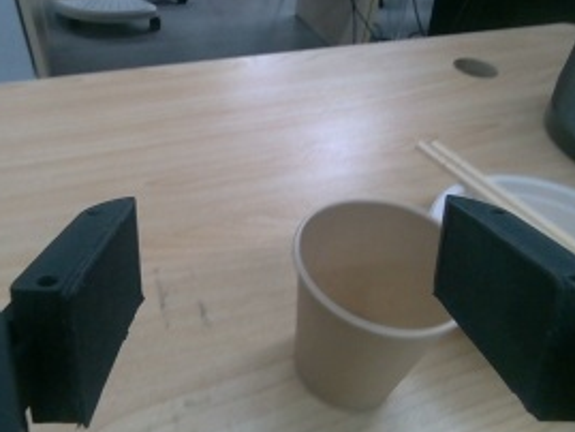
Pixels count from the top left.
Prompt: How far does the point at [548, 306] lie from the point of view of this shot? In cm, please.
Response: It's about 7.5 cm away.

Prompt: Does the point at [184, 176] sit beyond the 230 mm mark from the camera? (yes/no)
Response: yes

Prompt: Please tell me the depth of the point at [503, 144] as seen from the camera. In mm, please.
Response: Its depth is about 423 mm.

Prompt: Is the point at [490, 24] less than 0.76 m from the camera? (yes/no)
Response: no

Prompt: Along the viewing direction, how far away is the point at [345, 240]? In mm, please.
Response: The depth is 226 mm.

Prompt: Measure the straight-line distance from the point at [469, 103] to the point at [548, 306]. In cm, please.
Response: They're about 43.8 cm apart.

